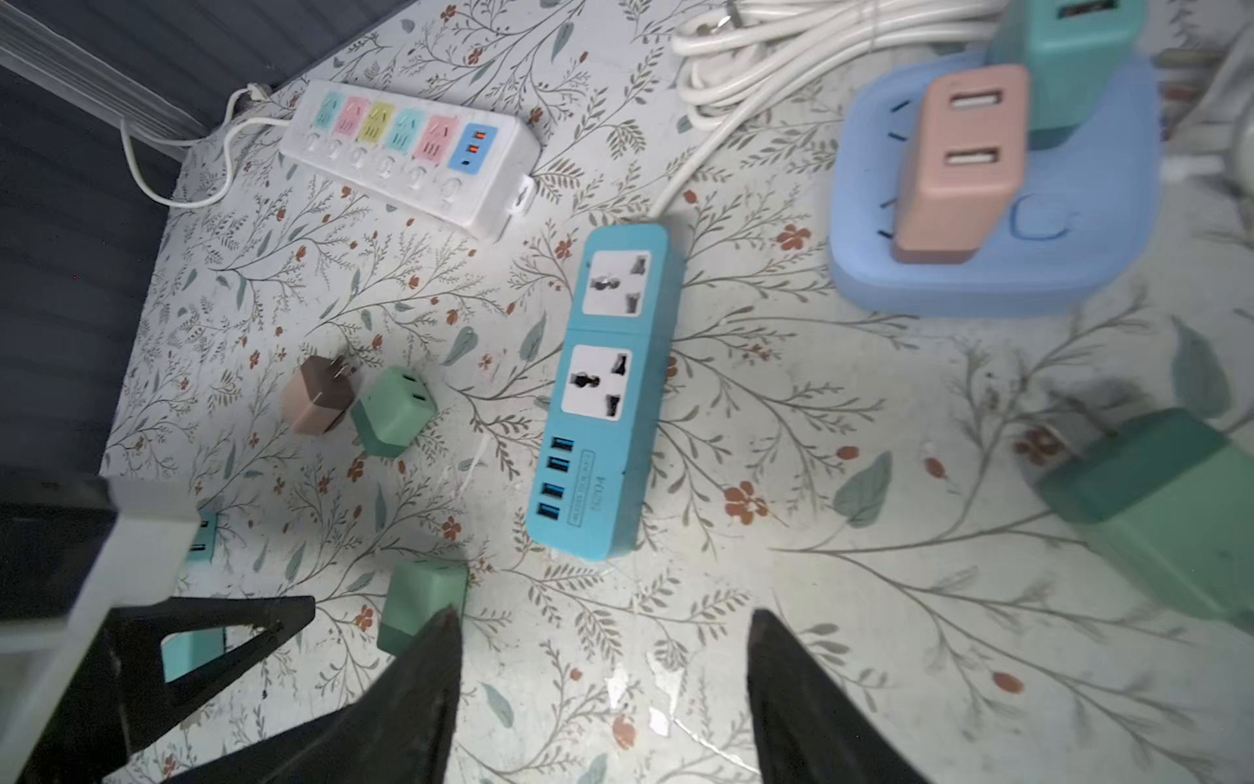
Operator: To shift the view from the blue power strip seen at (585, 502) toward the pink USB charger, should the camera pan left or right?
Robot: right
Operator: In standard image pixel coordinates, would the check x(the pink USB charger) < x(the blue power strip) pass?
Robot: no
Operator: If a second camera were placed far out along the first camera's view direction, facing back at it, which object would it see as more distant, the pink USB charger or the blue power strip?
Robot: the pink USB charger
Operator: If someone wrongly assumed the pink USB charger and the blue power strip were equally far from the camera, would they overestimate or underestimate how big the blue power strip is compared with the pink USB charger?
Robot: underestimate
